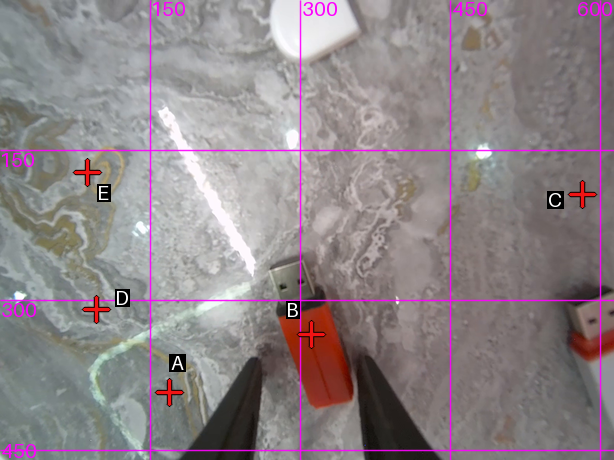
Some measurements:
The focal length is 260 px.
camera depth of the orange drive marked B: 8 centimetres
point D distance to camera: 10 centimetres
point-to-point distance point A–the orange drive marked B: 7 centimetres
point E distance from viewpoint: 8 centimetres
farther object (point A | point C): Point A
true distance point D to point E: 5 centimetres
